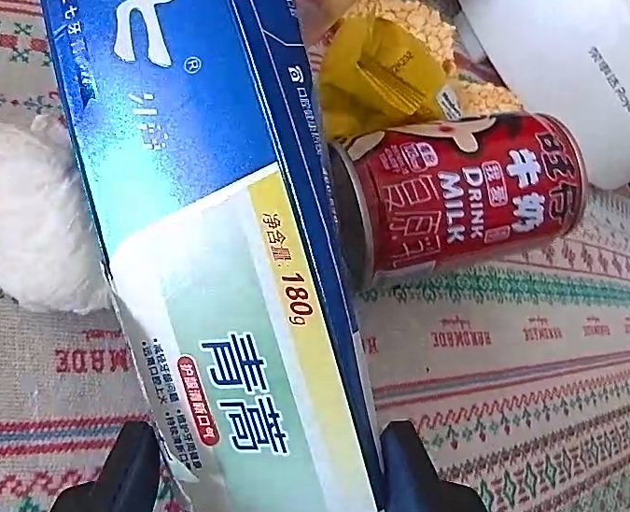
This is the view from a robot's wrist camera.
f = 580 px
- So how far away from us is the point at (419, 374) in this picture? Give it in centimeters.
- Around 20.7 cm.
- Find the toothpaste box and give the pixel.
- (211, 239)
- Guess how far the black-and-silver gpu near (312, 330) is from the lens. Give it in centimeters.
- No black-and-silver gpu in view, so I can't say.
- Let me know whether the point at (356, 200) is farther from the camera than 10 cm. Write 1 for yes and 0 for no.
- 1
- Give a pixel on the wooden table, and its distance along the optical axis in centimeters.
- I don't see the wooden table anywhere in the frame.
